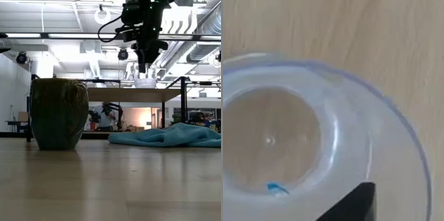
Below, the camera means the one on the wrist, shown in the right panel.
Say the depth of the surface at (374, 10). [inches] Roughly 6.5 inches.
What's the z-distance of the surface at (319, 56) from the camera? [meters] Roughly 0.165 meters.
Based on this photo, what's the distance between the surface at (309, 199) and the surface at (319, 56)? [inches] Roughly 2.5 inches.
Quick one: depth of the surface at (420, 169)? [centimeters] Roughly 18.5 centimeters.
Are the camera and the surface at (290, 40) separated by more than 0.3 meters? No.
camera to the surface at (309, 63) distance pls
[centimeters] Roughly 16.5 centimeters.
